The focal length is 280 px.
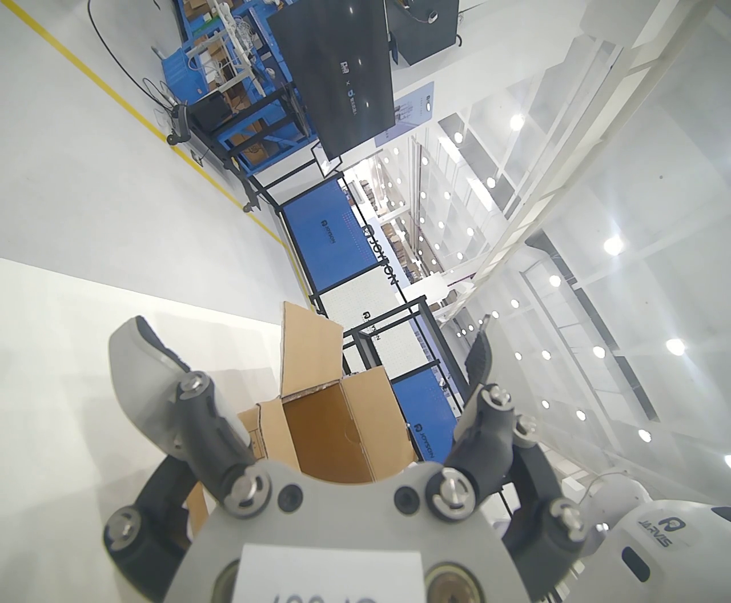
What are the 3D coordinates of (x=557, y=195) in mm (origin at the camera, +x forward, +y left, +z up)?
(4532, -3562, 1903)

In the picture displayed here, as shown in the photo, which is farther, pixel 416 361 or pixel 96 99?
pixel 416 361

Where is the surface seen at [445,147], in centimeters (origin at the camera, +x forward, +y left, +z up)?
(551.4, -196.8, 326.0)

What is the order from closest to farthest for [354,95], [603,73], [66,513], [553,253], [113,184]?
[66,513]
[113,184]
[354,95]
[603,73]
[553,253]

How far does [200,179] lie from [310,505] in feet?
8.726

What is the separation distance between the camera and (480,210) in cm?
595.8

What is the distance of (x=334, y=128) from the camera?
2580 mm

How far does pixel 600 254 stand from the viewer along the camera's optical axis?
432.1 cm

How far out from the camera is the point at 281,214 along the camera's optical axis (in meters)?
4.236

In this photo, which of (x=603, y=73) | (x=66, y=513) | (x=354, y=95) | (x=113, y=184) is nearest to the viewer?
(x=66, y=513)

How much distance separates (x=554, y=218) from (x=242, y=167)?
17.424ft

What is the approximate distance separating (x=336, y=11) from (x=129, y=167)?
166.7cm

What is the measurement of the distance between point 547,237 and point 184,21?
254.69 inches

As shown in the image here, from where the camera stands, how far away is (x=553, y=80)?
3402 millimetres

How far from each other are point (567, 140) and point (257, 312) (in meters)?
4.460

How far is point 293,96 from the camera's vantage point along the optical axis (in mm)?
2315

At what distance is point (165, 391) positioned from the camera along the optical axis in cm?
8.1

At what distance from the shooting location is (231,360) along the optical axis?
52.5cm

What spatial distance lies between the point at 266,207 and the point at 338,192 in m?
1.105

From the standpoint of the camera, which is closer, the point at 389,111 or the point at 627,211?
the point at 389,111

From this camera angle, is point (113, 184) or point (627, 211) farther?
point (627, 211)

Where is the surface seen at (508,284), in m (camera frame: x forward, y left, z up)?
(6.895, -4.048, 0.566)

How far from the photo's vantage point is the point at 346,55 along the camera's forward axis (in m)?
1.992
